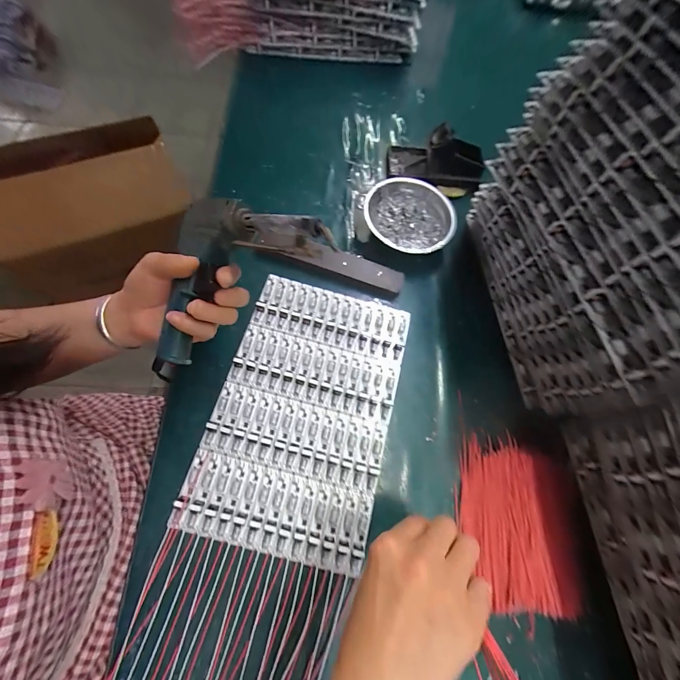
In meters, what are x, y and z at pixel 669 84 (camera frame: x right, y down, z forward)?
(0.220, -0.170, 0.210)

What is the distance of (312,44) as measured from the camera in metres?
0.62

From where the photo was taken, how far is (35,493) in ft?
0.68

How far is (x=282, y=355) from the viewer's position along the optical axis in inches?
14.95

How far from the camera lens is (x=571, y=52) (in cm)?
26.1

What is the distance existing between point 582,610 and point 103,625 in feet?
1.53

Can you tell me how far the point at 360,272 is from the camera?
0.42 meters

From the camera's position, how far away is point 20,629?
0.19m

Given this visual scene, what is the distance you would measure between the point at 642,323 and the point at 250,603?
16.59 inches

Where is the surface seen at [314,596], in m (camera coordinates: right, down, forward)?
(-0.024, 0.246, 0.301)

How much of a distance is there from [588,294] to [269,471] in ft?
1.14

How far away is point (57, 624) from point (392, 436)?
30.8 centimetres

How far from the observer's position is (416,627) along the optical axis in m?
0.19

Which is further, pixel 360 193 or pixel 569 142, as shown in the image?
pixel 360 193

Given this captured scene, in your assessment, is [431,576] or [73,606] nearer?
[431,576]

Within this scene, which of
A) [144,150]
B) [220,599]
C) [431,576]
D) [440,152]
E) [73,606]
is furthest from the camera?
[144,150]

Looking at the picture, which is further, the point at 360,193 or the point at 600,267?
the point at 360,193

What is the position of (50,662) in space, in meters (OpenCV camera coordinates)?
(-0.213, 0.237, 0.231)

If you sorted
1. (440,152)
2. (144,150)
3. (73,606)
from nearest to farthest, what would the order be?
1. (73,606)
2. (440,152)
3. (144,150)

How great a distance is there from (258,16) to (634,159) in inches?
27.83

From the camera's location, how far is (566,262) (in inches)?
11.82

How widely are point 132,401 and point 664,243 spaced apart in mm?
610

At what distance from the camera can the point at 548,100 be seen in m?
0.29
